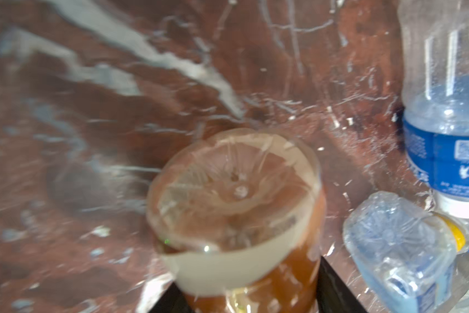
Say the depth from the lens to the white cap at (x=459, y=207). about 5.4 in
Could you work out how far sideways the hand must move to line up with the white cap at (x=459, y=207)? right by 6.0 in
